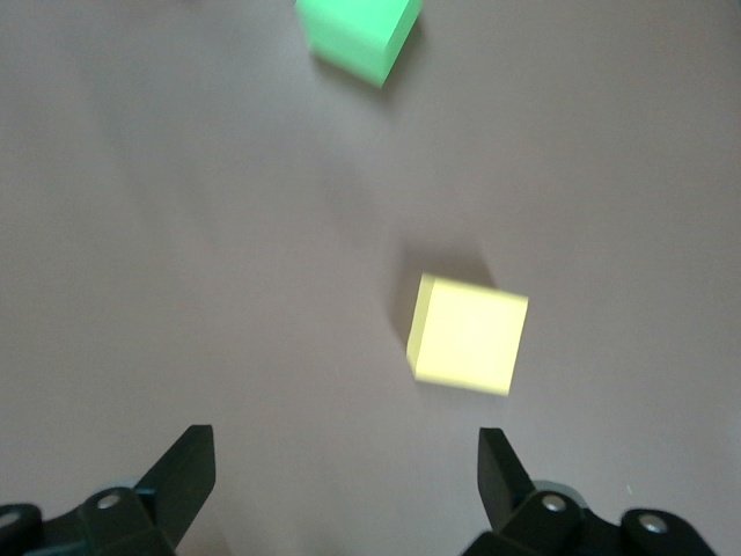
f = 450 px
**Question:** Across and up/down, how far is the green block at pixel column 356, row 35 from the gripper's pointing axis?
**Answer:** left by 0.1 inches, up by 8.2 inches

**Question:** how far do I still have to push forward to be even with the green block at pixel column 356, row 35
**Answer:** 5.3 inches

